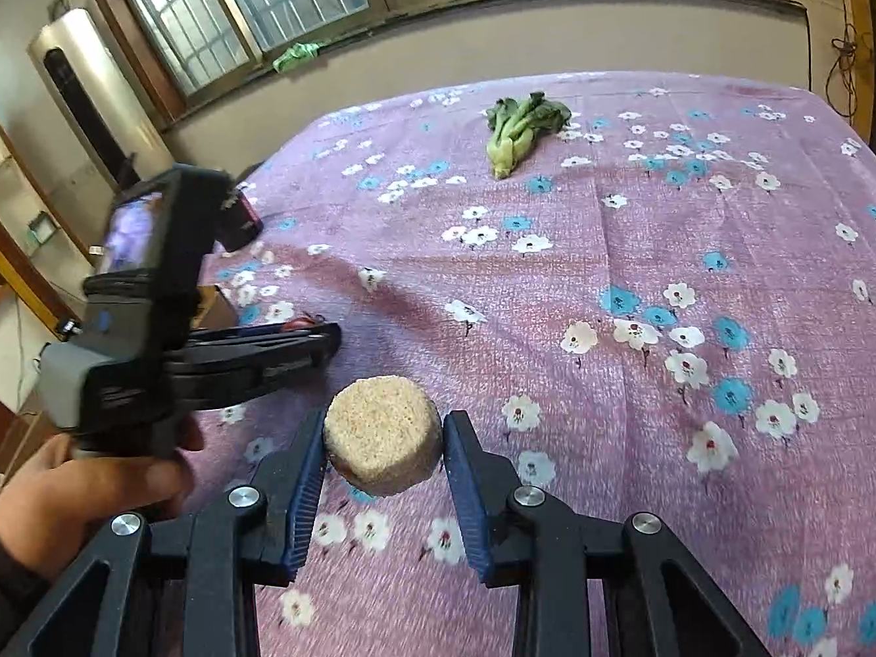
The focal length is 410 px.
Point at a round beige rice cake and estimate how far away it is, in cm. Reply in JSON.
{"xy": [383, 442], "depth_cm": 10.4}
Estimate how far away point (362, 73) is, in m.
1.245
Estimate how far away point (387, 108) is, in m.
0.623
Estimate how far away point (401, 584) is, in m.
0.151
